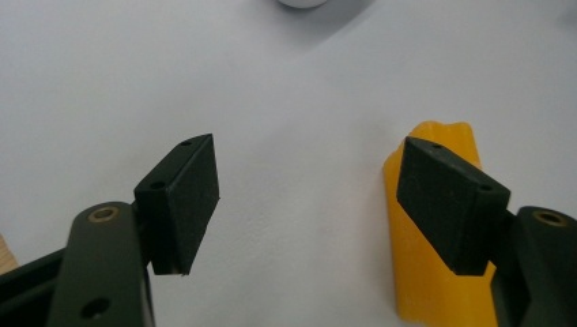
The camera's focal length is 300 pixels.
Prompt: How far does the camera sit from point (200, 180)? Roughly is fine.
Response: 4 inches

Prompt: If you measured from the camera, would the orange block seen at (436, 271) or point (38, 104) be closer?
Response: The orange block seen at (436, 271)

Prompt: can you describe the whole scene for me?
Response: two black jaws stick in from the left and right over a plain, pale surface. a chunky yellow-orange object with a wavy top edge is on the right, partly hidden by the right jaw. there's also a bit of something white and rounded at the top edge, and a small tan patch at the left edge.

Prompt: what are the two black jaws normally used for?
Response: gripping and holding things

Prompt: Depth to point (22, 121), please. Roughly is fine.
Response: 9 inches

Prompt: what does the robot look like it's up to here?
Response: probably lining up to grab the yellow-orange object

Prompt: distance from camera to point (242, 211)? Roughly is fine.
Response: 8 inches

